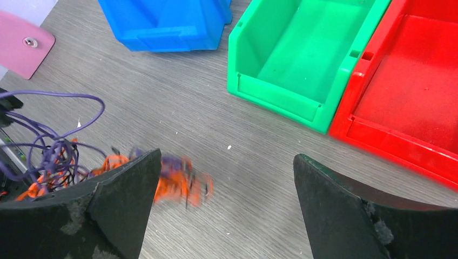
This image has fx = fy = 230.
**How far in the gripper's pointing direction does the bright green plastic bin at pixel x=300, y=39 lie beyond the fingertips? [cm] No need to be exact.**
19 centimetres

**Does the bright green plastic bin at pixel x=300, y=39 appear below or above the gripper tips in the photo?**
above

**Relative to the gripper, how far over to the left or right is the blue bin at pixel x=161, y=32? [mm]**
left: 90 millimetres

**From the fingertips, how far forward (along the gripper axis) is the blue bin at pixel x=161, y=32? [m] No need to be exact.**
0.21 metres

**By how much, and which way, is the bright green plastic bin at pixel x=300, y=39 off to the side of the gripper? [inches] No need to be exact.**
right: 4 inches

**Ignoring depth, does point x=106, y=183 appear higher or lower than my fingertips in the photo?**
lower

